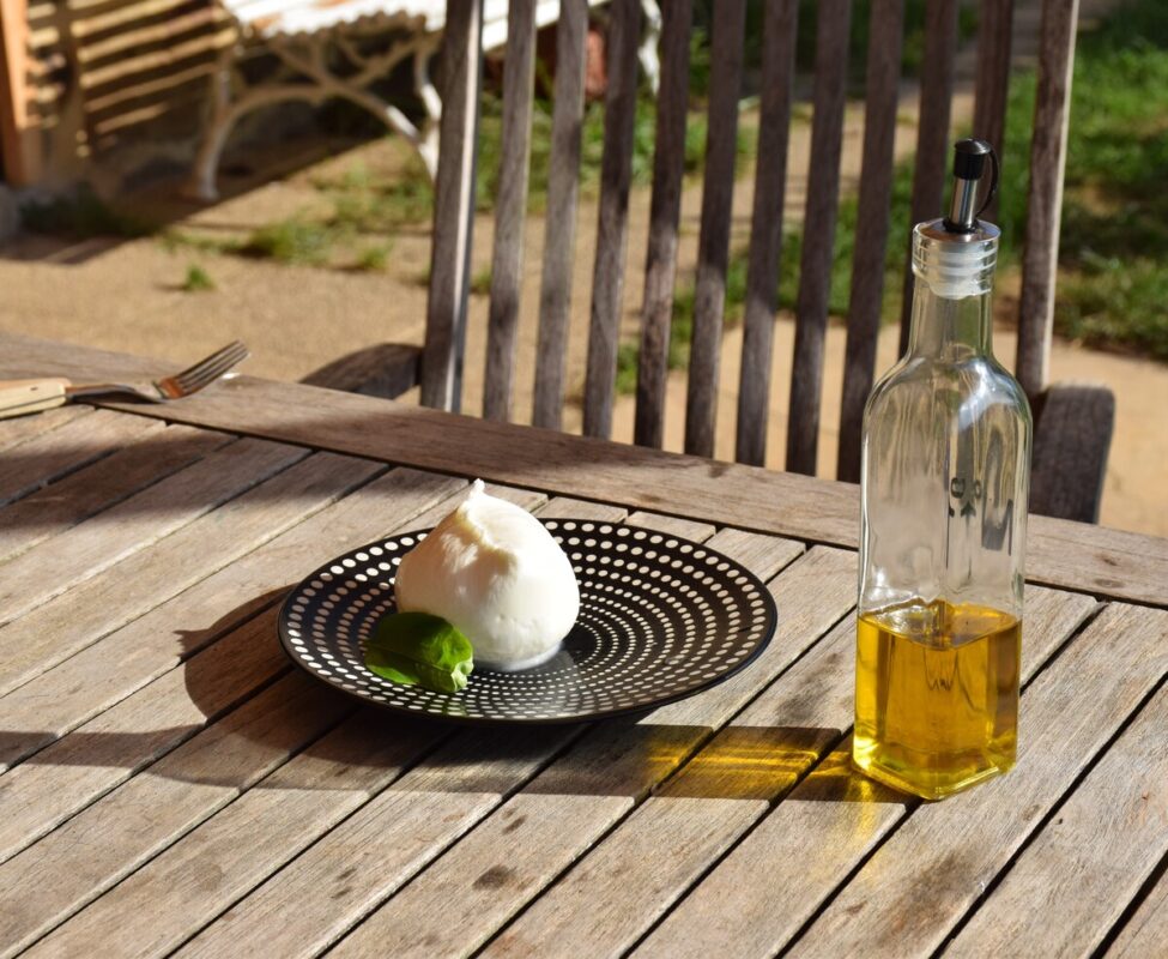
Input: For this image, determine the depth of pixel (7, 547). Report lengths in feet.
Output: 4.8ft.
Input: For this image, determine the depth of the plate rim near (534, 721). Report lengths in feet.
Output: 4.0ft.
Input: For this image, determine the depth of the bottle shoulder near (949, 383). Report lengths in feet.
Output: 3.9ft.
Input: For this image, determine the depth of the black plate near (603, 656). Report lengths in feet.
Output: 4.3ft.
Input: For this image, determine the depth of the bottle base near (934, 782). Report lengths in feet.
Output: 3.9ft.
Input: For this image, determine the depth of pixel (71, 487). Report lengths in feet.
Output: 5.1ft.
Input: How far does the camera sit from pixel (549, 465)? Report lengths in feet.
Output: 5.2ft.
